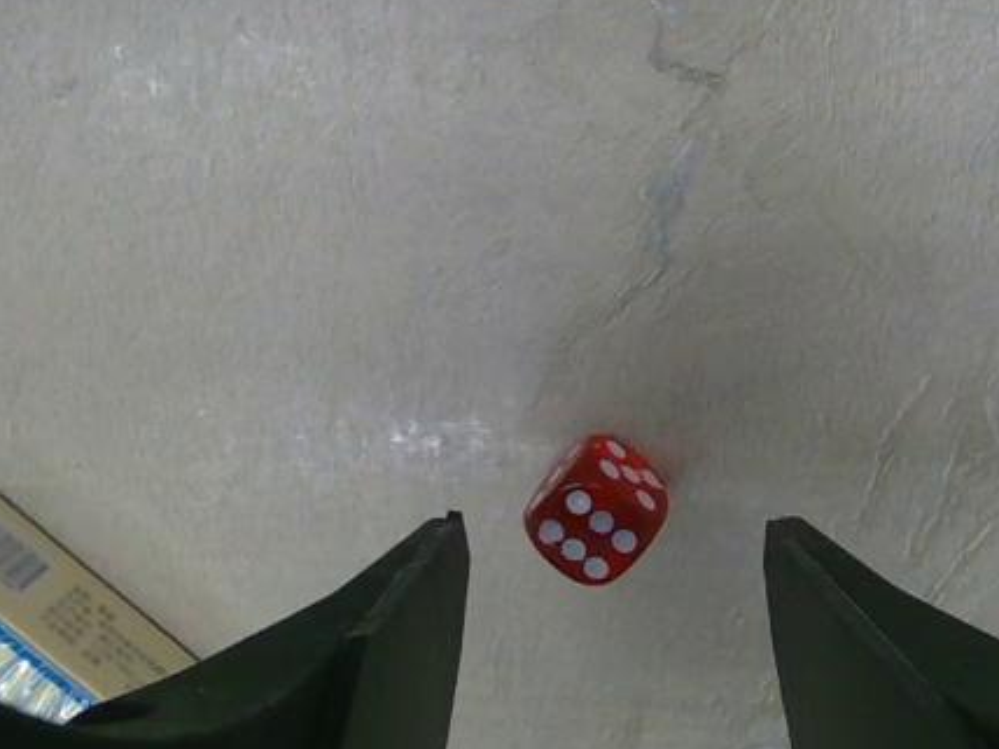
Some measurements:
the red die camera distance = 6 inches
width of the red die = 1 inch
